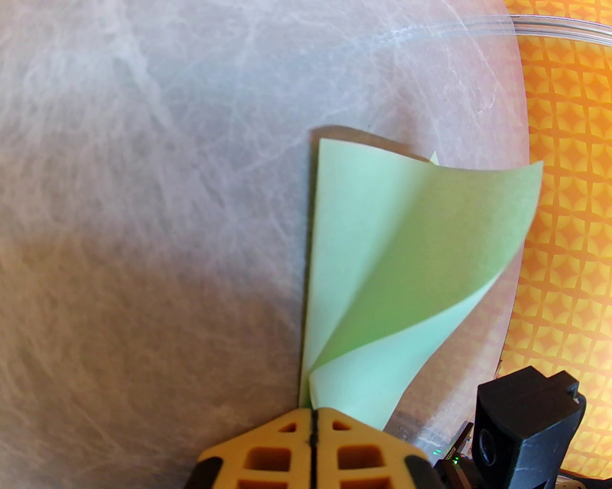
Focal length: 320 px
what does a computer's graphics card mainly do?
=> it mainly handles drawing images and video for the screen.
How much deeper does the orange patterned wall at (564, 200) sit in the image than the point at (256, 210) in centimeters? Roughly is fine.
=> 36 centimeters
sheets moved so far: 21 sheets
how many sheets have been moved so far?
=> 21 sheets have been moved so far.
Give the 3D distance separating the point at (308, 395) and the point at (465, 179). Give it in centimeters. Roughly is fine.
=> 9 centimeters
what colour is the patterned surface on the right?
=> it's orange and yellow.
Please tell me the depth of the point at (408, 89) as seen from the camera. Give it in centimeters. Roughly is fine.
=> 10 centimeters
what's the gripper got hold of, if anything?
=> a folded green sheet of paper
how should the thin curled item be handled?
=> gently, so it doesn't crease
